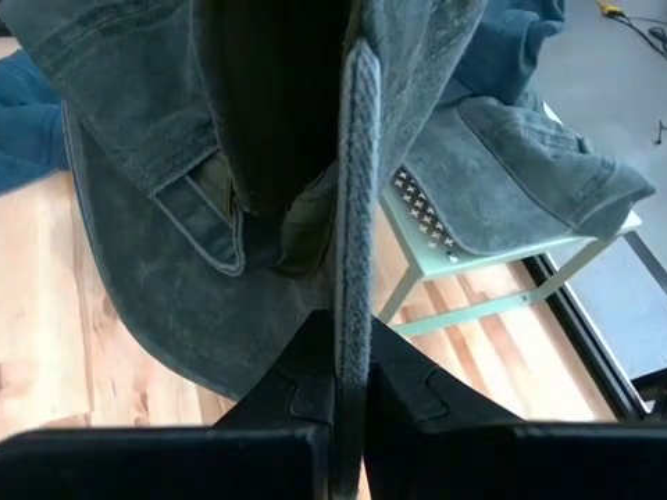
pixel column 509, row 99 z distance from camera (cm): 39.8
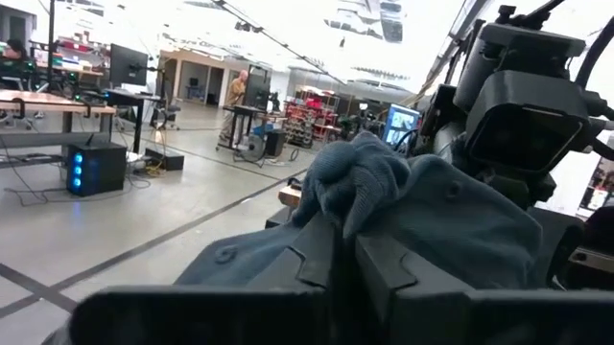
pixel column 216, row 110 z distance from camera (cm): 632.8
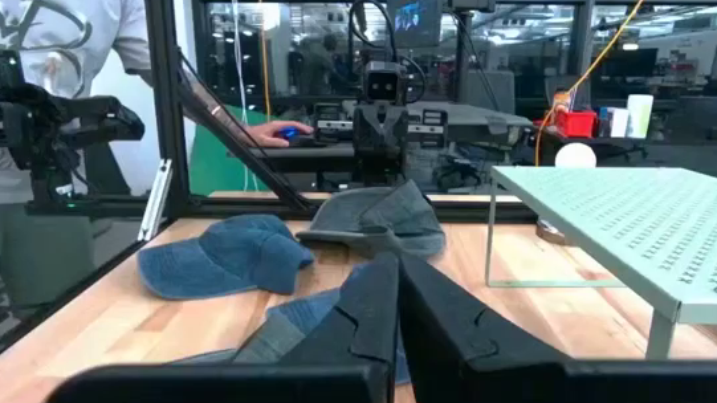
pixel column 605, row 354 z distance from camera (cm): 41.4
